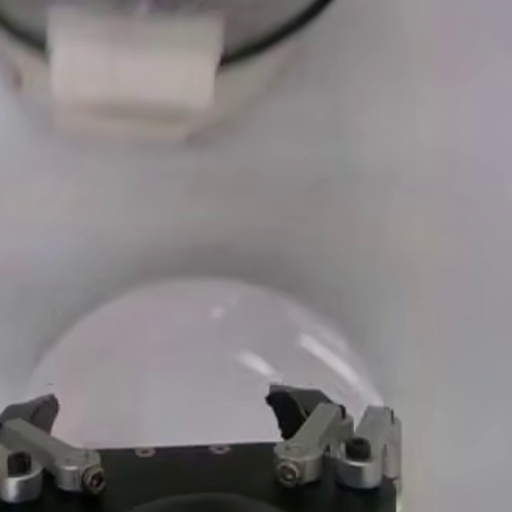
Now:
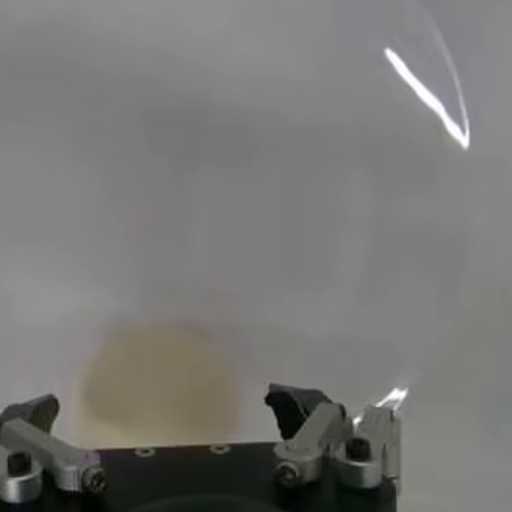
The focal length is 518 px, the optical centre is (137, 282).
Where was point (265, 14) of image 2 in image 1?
[226, 349]
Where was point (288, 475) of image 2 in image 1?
on the gripper
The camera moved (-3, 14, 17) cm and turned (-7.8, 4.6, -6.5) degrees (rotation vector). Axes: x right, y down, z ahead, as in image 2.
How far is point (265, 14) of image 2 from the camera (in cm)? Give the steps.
Same point in image 1: (226, 349)
Lens distortion: small
With the camera's turn undone = (226, 349) rotated by (7.8, -4.6, 6.5) degrees = (179, 285)
Disparity in y = 285 − 14 = 271 px
Pixels from centre = 285 − 282 = 3 px
Depth = (focal length × move down − pixels from centre × move ahead) / disparity = (518 × 14 − 3 × 17) / 271 = (7252 − 51) / 271 = 7201 / 271 = 26.6 cm
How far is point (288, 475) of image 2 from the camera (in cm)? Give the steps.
Same point in image 1: it moves with the camera, so can't triangulate
Estimated depth ≈ 14.6 cm
